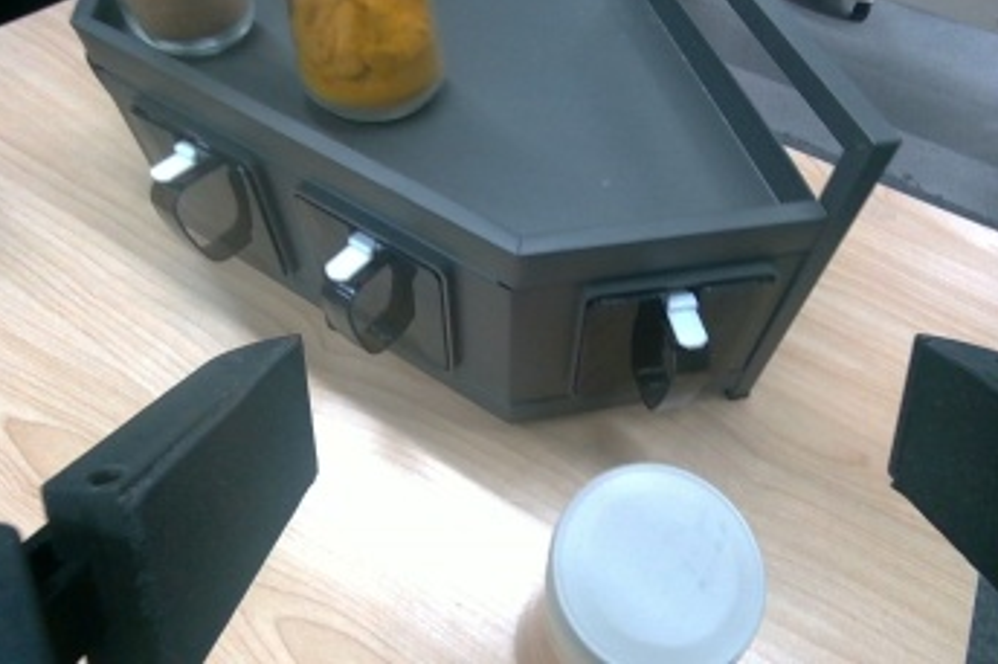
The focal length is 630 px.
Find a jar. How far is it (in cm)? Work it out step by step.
Pixel: (654, 566)
Opposite edges: (549, 563), (764, 563)
Size in pixels = 764 − 549 = 215 px
True size ≈ 5.3 cm
Depth = focal length × true size / size in pixels = 630 × 5.3 / 215 = 15.5 cm
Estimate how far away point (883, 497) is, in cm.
31.1
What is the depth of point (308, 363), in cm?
33.4
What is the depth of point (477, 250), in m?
0.222
